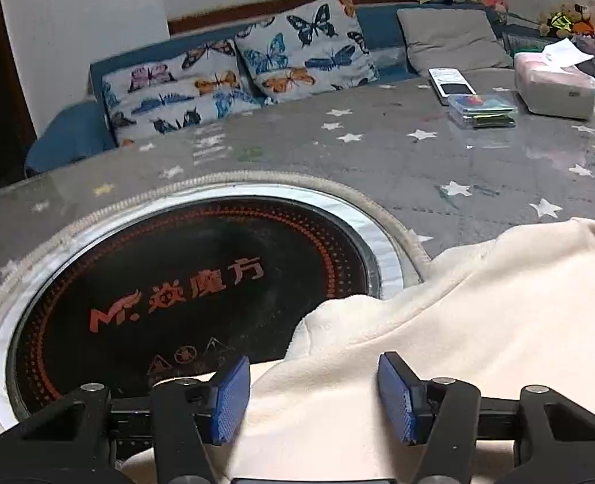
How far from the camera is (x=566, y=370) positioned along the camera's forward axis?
0.14 meters

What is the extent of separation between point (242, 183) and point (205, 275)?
12.5cm

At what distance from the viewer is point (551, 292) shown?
172mm

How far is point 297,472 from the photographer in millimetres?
126

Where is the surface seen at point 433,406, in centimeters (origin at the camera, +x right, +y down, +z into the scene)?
(3.4, 4.1, 9.8)

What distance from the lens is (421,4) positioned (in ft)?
6.90

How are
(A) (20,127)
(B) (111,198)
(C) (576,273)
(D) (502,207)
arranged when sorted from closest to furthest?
(C) (576,273)
(D) (502,207)
(B) (111,198)
(A) (20,127)

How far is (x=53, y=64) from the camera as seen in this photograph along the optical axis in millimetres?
1689

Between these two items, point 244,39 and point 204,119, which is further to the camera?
point 244,39

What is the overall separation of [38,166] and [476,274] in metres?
1.31

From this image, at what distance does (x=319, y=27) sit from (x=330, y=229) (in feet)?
6.11

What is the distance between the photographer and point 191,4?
2.14 meters

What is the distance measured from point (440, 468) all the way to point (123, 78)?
1957 millimetres

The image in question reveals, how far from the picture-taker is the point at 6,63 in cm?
157.8

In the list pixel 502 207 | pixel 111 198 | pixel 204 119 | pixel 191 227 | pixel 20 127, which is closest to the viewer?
pixel 502 207

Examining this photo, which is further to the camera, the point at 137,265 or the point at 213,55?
the point at 213,55

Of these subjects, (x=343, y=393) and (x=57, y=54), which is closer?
(x=343, y=393)

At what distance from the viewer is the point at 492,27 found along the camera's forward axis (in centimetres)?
216.4

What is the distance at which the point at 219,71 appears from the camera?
175.9 cm

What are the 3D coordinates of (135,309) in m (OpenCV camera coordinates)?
(-0.098, 0.040, 0.242)

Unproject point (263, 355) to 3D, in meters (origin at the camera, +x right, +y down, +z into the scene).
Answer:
(-0.016, 0.054, 0.199)

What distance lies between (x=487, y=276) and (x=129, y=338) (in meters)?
0.19

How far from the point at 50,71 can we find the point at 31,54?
5.49 inches
